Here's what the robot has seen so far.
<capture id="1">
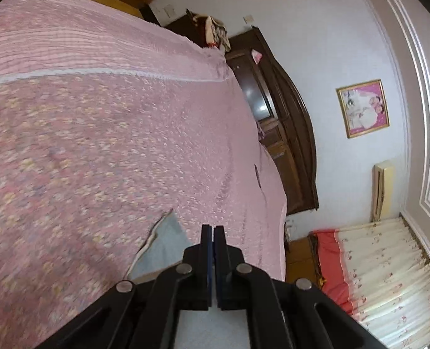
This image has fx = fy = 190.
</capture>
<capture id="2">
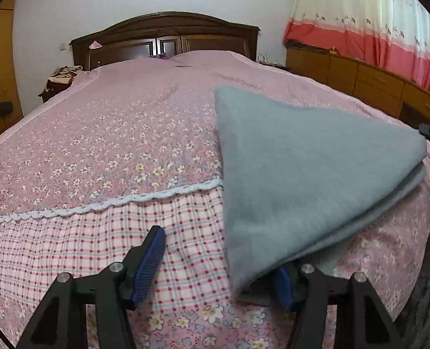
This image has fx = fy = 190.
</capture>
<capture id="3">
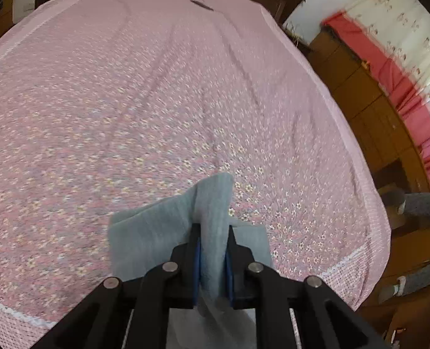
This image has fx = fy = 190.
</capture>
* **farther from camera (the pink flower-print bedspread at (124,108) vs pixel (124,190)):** the pink flower-print bedspread at (124,108)
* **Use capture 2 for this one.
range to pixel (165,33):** 151.3cm
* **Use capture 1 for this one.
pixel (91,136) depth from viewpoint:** 19.0cm
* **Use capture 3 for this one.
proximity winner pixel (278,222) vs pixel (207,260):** pixel (207,260)
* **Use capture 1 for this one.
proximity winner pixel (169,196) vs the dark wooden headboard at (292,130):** pixel (169,196)
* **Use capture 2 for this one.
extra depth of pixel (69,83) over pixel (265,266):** 102.3cm
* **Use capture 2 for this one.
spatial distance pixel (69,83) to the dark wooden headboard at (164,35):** 105.6cm
